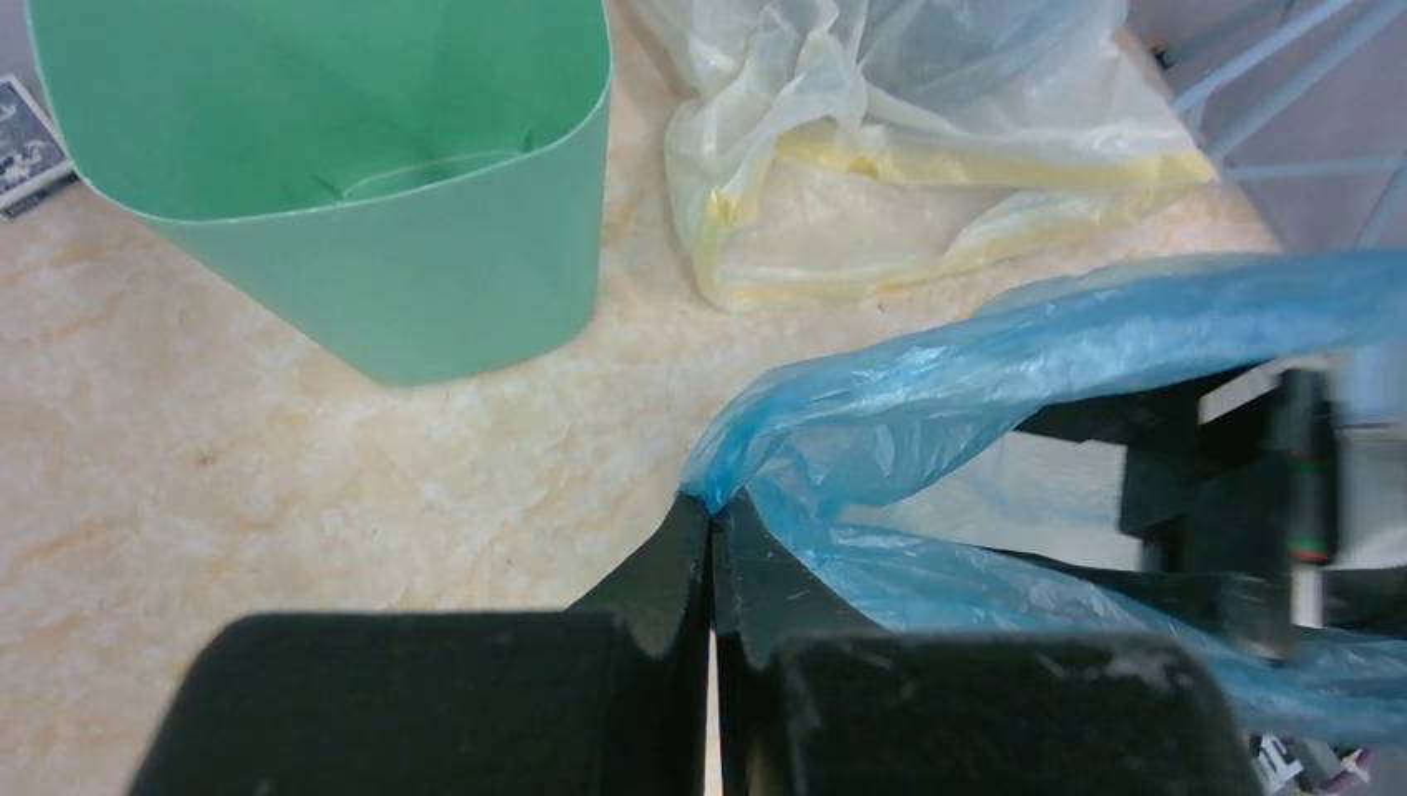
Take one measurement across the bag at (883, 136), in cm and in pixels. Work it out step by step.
Actual span ~ 35.0 cm
Opposite edges: (666, 156), (1171, 111)
Span in pixels = sqrt((1171 - 666)**2 + (156 - 111)**2) = 507 px
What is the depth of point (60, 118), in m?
0.253
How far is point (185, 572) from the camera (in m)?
0.452
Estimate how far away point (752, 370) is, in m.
0.539
